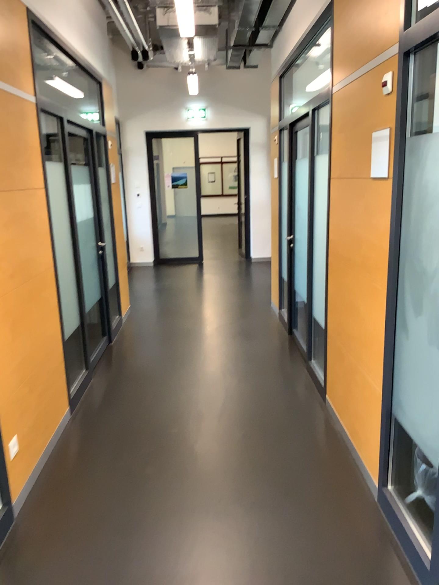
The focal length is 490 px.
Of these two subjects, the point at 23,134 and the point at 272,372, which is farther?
the point at 272,372

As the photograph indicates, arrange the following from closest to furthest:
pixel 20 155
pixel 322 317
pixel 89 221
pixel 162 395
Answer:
pixel 20 155 → pixel 322 317 → pixel 162 395 → pixel 89 221

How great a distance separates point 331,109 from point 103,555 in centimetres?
267

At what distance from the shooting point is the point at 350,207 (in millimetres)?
2670

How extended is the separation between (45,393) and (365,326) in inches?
74.4

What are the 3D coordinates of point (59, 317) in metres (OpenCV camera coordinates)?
(-1.05, 0.21, 3.22)

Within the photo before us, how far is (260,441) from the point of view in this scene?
3012 millimetres

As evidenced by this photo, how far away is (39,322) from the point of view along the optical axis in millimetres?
2820

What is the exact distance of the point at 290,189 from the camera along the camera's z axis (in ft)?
15.7

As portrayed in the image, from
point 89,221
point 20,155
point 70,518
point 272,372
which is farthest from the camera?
point 89,221

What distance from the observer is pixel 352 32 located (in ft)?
8.37

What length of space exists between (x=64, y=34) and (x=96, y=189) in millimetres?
1416

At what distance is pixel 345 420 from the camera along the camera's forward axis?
290cm

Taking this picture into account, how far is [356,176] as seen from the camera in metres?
2.53

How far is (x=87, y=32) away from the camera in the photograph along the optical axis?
4.35 m

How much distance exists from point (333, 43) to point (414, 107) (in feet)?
3.90

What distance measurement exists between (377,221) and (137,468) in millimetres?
1867

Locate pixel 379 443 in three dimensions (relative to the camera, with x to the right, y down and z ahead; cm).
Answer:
(79, 77, 238)

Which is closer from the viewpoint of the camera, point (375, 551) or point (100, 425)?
point (375, 551)

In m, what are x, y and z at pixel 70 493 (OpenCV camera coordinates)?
(-0.78, 1.09, 2.57)

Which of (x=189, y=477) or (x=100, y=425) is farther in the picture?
(x=100, y=425)

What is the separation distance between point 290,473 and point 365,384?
2.17ft

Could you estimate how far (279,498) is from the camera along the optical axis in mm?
2479
